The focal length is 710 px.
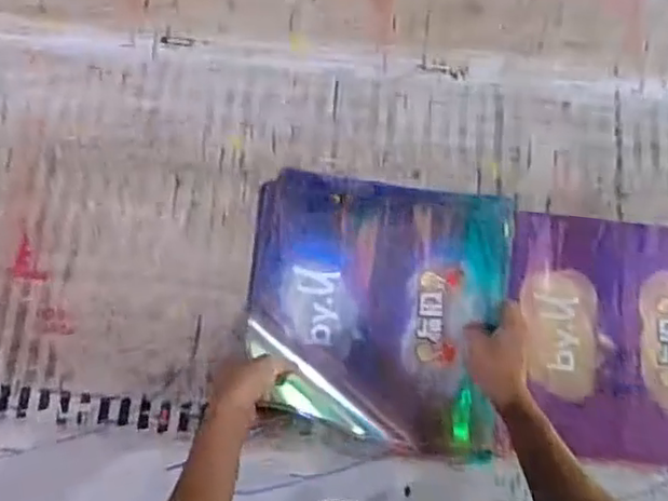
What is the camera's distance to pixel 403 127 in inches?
38.04

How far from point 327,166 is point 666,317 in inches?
19.03

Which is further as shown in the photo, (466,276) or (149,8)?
(149,8)

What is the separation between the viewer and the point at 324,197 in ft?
3.096

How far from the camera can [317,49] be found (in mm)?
997

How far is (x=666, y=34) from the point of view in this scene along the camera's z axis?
40.56 inches

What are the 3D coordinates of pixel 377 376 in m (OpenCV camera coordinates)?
(0.052, 0.152, 0.861)

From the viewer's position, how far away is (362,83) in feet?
3.224

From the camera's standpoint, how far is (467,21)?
39.87 inches

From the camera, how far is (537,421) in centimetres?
71.7

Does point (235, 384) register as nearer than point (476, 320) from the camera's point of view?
Yes

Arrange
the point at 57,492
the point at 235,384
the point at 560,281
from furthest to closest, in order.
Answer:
the point at 560,281 → the point at 57,492 → the point at 235,384

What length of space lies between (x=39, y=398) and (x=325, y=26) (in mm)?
620

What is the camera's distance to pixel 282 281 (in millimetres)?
907

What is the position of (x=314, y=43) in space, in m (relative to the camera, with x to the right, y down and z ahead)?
(-0.027, -0.290, 0.999)

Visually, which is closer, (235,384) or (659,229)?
(235,384)

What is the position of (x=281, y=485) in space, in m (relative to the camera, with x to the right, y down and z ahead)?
(-0.064, 0.283, 0.859)

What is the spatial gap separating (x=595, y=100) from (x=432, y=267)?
1.123 ft

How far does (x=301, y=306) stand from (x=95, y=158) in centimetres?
33.9

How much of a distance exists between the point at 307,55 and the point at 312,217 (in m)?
0.234

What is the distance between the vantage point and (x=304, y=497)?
2.811 ft

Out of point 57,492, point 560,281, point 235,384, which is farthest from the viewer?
point 560,281

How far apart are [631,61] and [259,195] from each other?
56.5 cm
